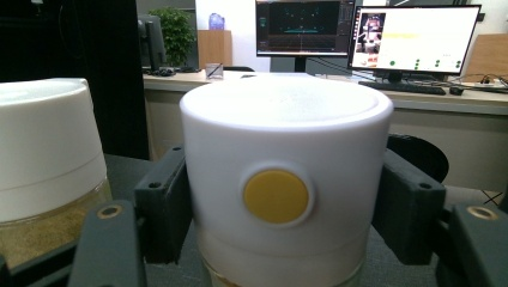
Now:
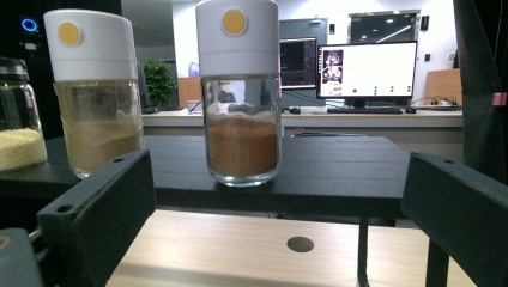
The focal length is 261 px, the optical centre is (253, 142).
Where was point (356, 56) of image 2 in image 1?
[400, 22]
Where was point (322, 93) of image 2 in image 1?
[355, 64]
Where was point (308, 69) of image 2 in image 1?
[341, 35]
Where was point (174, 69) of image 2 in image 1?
[194, 21]
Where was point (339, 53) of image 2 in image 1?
[380, 17]
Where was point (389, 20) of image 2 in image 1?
out of view
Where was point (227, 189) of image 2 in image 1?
out of view
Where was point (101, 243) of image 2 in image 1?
on the gripper
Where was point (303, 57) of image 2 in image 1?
[337, 20]
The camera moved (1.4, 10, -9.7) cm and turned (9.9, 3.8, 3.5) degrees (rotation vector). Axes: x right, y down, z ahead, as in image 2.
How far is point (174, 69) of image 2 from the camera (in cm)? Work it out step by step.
In image 1: (194, 21)
Lens distortion: small
Without the rotation = (194, 21) rotated by (-9.9, -3.8, -3.5) degrees = (174, 75)
Parallax in y = 75 - 69 = 6 px, too small to triangulate
Depth by eye ≈ 487.2 cm
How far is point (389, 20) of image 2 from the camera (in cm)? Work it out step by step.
In image 1: out of view, so can't triangulate
Depth by eye ≈ 404.0 cm
